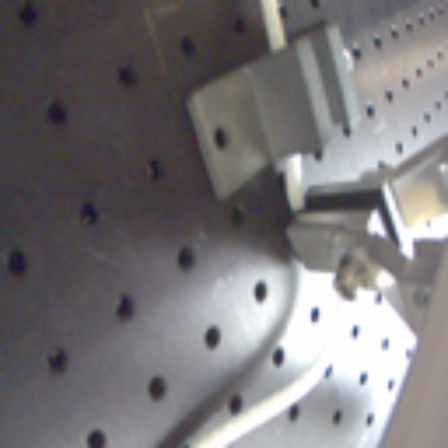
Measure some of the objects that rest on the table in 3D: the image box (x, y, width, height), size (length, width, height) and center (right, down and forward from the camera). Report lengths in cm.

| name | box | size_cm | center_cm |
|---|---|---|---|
| gray metal bracket | [189, 24, 168, 176] | [5.2, 3.0, 2.9] | [1.9, -3.0, 12.6] |

